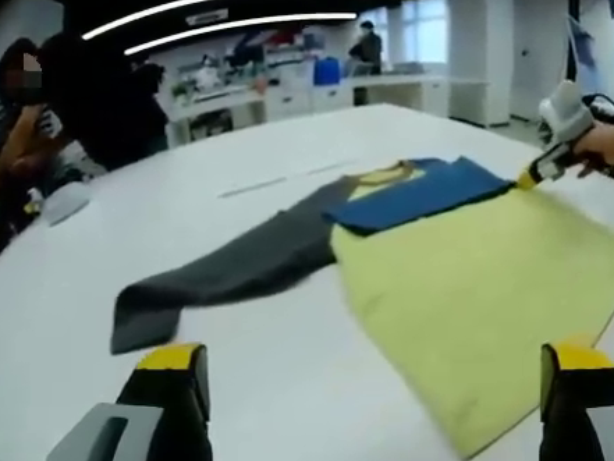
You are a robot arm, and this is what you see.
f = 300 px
> The blue sleeve near 410,191 vs the grey sleeve near 222,280: is the first one nearer the camera? Yes or no?
no
> Need to know if pixel 194,135 is further from the camera than pixel 499,178. Yes or no?
yes
> Pixel 238,45 vs pixel 455,3: how much deeper into the scene is the first? Give it in inches.
64.2
> Say how far pixel 467,85 is from the blue sleeve near 410,191. Give it in inches.
160.2
> Camera distance of pixel 428,408? Give it in inches.
6.7
